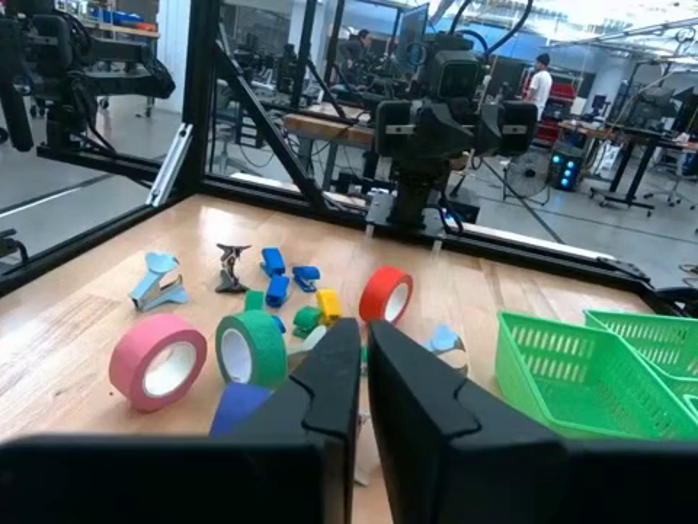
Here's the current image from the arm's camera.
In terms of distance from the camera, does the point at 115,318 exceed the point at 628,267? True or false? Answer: False.
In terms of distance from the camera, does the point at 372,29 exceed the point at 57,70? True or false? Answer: True.
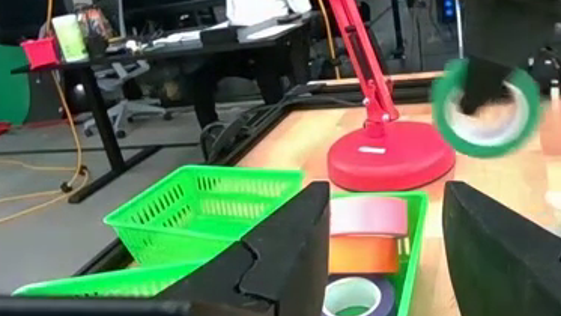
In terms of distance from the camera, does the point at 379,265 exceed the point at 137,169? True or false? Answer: False.
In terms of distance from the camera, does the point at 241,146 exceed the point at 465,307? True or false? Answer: True.
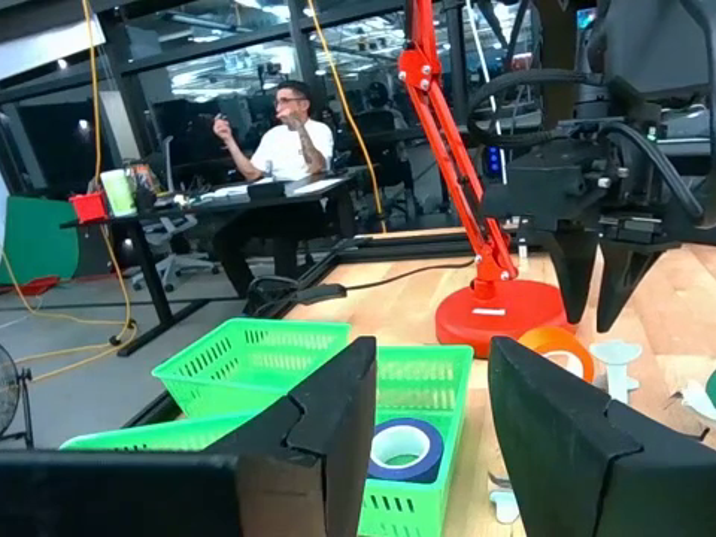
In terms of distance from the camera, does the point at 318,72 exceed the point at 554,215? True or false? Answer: True.
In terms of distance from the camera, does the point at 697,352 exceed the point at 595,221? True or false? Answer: True.
